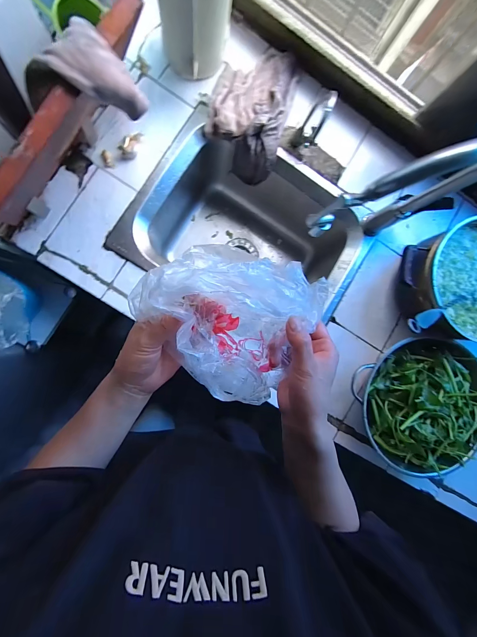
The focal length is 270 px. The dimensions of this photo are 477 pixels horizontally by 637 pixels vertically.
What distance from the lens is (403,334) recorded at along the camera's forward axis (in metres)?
0.615

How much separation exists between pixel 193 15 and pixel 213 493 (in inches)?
26.29

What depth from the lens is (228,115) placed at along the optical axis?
1.832 feet

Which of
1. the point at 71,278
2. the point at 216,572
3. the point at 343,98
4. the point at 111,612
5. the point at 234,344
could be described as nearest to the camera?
the point at 111,612

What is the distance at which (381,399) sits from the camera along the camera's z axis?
22.58 inches

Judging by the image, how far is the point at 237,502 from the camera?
27.6 cm

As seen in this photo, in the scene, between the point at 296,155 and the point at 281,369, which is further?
the point at 296,155

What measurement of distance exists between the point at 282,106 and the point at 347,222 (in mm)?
286

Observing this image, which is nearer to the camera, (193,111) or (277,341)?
(277,341)

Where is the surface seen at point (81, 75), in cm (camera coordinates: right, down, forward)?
(-18.7, -28.9, 32.2)

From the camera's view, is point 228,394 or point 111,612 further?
point 228,394

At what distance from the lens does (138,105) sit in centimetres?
36.3

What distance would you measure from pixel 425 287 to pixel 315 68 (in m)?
0.534

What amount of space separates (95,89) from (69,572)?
19.06 inches

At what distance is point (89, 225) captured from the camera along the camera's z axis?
0.554 m

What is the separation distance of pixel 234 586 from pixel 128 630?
0.252ft

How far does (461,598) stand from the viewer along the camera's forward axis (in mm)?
1218

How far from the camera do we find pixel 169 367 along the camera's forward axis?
12.32 inches

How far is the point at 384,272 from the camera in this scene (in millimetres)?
627

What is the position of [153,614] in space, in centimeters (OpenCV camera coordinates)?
(-5.8, 20.3, 18.6)

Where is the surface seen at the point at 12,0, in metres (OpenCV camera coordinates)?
(-0.290, -0.408, 0.347)

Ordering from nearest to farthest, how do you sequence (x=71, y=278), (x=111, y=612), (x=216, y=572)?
(x=111, y=612) → (x=216, y=572) → (x=71, y=278)

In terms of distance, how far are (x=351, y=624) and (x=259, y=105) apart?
2.562 ft
